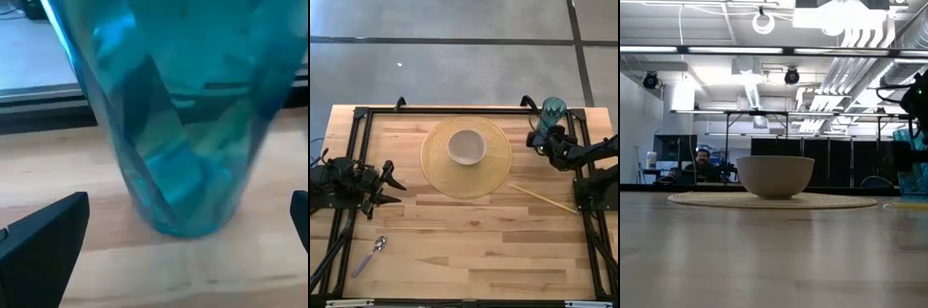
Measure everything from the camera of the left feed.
Seen from the wrist camera, the cup at (185, 112) is offset from the fingertips by 6 millimetres left.
The distance between the lens and the cup at (185, 112) is 81 millimetres.
